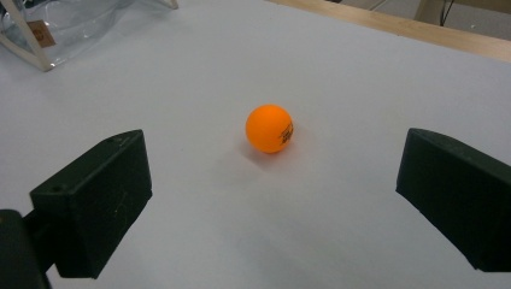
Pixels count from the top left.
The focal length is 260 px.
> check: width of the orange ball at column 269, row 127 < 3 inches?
yes
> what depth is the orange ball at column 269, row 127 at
206 millimetres
